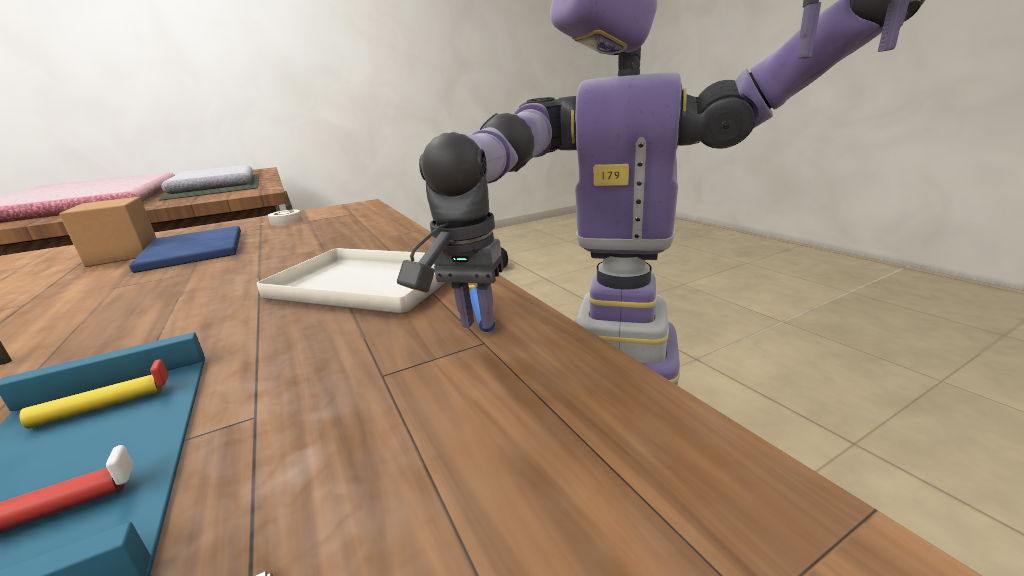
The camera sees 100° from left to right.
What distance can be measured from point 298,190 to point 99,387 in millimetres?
3066

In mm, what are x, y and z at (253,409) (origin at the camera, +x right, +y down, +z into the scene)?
(-273, 128, 453)

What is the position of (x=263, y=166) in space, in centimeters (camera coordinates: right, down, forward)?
(-178.0, -87.1, 307.3)

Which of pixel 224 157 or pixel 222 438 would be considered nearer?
pixel 222 438

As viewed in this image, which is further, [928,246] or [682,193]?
[682,193]

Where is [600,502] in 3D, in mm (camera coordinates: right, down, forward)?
(66, 159, 319)

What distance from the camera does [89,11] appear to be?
244.7cm

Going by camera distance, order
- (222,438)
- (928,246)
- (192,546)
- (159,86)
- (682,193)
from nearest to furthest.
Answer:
(192,546), (222,438), (928,246), (159,86), (682,193)

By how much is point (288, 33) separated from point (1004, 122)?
163.09 inches

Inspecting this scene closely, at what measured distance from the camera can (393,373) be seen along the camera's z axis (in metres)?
0.499

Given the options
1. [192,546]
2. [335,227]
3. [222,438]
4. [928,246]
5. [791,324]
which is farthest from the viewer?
[928,246]

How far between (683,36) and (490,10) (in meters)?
1.612

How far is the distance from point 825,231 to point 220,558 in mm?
3625

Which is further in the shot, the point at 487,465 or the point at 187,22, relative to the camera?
the point at 187,22

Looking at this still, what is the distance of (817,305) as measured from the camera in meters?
2.224

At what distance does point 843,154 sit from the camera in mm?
2772

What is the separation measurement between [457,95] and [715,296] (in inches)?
101.22

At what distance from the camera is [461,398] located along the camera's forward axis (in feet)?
1.464

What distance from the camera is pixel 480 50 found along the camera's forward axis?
3.544m

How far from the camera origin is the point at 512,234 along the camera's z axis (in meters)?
3.893

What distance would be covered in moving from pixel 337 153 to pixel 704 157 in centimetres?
300.5

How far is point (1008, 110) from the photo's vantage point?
2117 millimetres

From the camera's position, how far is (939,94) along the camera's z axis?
2.317m
